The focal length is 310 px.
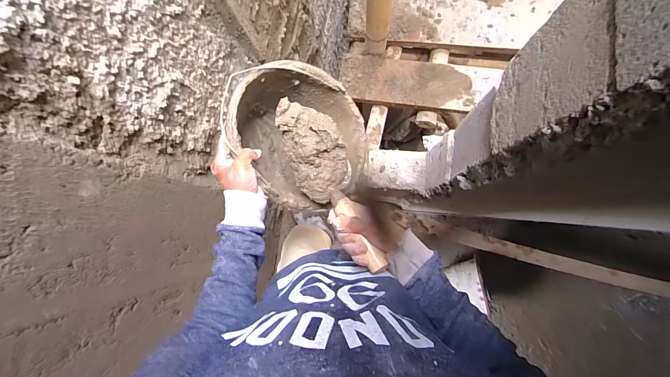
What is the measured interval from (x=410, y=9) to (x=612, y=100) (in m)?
1.295

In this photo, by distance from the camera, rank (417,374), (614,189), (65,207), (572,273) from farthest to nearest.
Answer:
(572,273)
(614,189)
(65,207)
(417,374)

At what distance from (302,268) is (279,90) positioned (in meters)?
0.342

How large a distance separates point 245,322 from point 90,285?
0.255m

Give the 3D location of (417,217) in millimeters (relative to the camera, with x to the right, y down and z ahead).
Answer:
(326, 115, 1238)

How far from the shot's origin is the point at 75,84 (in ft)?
1.326

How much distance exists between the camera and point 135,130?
1.677ft

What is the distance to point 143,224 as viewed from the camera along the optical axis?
542 mm

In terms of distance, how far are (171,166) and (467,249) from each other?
1.128m

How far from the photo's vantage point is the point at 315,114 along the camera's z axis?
53.0 cm

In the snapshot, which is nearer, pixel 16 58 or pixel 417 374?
pixel 417 374

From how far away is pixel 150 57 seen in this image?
1.724ft

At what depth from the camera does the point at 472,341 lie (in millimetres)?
400

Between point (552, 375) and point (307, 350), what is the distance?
1477 mm

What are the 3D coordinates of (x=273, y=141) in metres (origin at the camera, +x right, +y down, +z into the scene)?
(-0.137, -0.105, 0.701)

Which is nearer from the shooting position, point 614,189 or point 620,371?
point 614,189

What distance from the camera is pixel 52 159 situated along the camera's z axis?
14.71 inches

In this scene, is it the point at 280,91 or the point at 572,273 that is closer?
the point at 280,91

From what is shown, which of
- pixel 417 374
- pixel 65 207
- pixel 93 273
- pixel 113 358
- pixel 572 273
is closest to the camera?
pixel 417 374

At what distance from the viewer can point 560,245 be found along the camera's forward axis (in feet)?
4.471

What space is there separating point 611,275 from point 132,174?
62.78 inches

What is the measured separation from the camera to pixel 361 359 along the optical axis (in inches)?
9.62

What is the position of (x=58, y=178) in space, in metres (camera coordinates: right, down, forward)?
(-0.340, -0.013, 0.385)
